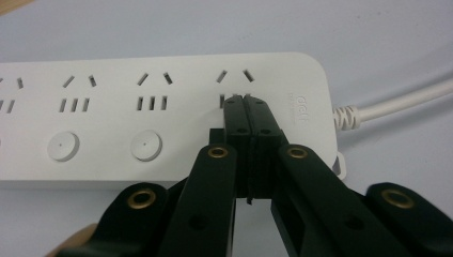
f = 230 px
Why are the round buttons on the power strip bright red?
The round buttons aren't red; they are white.
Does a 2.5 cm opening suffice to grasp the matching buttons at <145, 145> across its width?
yep
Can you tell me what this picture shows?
A black gripper with brass-coloured rings at its joints is held over a white multi-socket power strip lying on a pale surface.
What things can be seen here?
A power strip, its cord, a black gripper and a pale tabletop.
